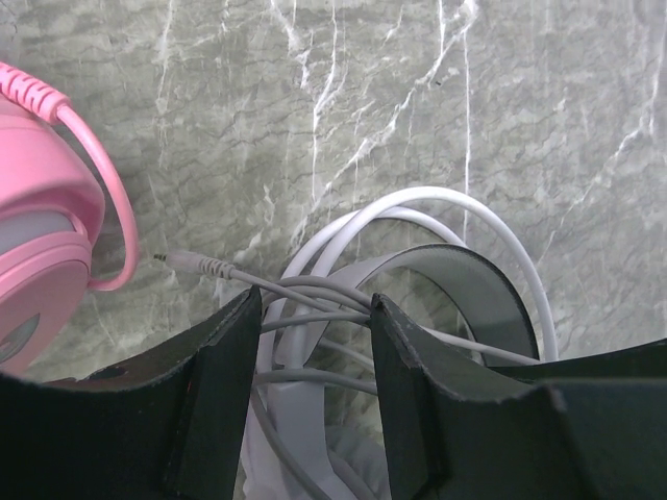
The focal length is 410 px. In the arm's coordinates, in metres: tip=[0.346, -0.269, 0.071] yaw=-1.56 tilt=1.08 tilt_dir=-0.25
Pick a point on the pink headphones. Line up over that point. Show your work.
Pink headphones: at (52, 198)
Going straight down, the gripper lands at: (312, 301)
Gap right in the image ≈ -0.082 m
Gap up in the image ≈ 0.024 m
Image right, in the arm's axes = (cos(yaw), sin(yaw)) = (cos(-1.56), sin(-1.56)) = (0.011, -1.000)
Image up, in the arm's axes = (-sin(yaw), cos(yaw)) = (1.000, 0.011)
Move = gap right * image right + gap up * image up = -0.082 * (0.011, -1.000) + 0.024 * (1.000, 0.011) = (0.023, 0.082) m
Target = tip + move = (0.346, -0.269) + (0.023, 0.082) = (0.369, -0.187) m
Length of the move = sqrt(0.023^2 + 0.082^2) = 0.085 m
Lined up before moving (within 0.02 m)? 0.085 >= 0.02, so no
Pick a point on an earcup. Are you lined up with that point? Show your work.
Earcup: at (45, 254)
Going straight down, the gripper lands at: (312, 301)
Gap right in the image ≈ -0.082 m
Gap up in the image ≈ 0.009 m
Image right, in the arm's axes = (cos(yaw), sin(yaw)) = (cos(-1.56), sin(-1.56)) = (0.011, -1.000)
Image up, in the arm's axes = (-sin(yaw), cos(yaw)) = (1.000, 0.011)
Move = gap right * image right + gap up * image up = -0.082 * (0.011, -1.000) + 0.009 * (1.000, 0.011) = (0.008, 0.082) m
Target = tip + move = (0.346, -0.269) + (0.008, 0.082) = (0.354, -0.187) m
Length of the move = sqrt(0.008^2 + 0.082^2) = 0.082 m
Lined up (within 0.02 m)? 0.082 >= 0.02, so no
